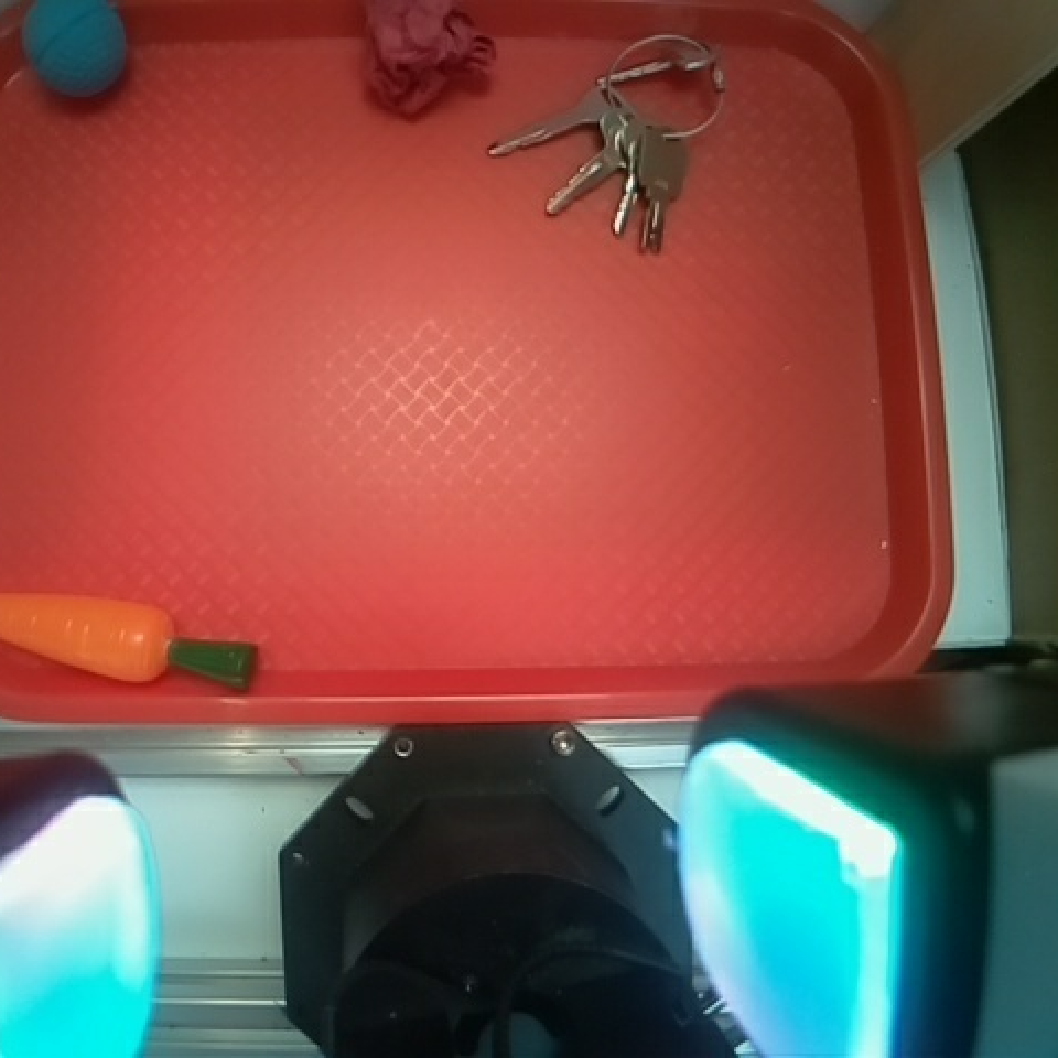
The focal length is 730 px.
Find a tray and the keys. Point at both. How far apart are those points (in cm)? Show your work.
Tray: at (417, 397), depth ≈ 29.8 cm
Keys: at (620, 146), depth ≈ 30.1 cm
Gap across the image ≈ 13.8 cm
Depth gap = 30.1 - 29.8 = 0.3 cm
Total distance = sqrt(gap across the image^2 + depth gap^2) = sqrt(13.8^2 + 0.3^2) = 13.8 cm
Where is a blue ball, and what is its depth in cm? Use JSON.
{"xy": [78, 45], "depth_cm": 28.3}
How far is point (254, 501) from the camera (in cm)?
29.5
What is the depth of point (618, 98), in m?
0.301
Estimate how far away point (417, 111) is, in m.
0.301
